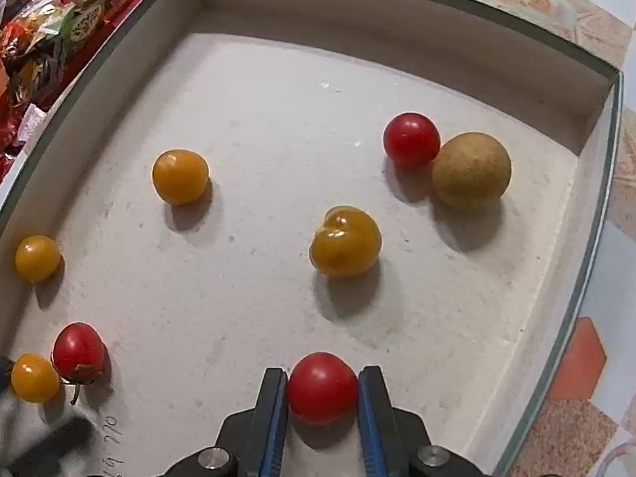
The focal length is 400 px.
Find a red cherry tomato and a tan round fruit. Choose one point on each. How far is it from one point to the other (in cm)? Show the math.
Red cherry tomato: at (320, 387), depth ~ 11.2 cm
Tan round fruit: at (473, 165), depth ~ 11.5 cm
Difference across the image ~ 8.1 cm
Depth difference = 11.5 - 11.2 = 0.3 cm
Straight-line distance = sqrt(difference across the image**2 + depth difference**2) = sqrt(8.1**2 + 0.3**2) = 8.1 cm
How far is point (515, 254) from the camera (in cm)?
13.0
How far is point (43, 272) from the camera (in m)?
0.15
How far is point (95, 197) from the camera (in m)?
0.16
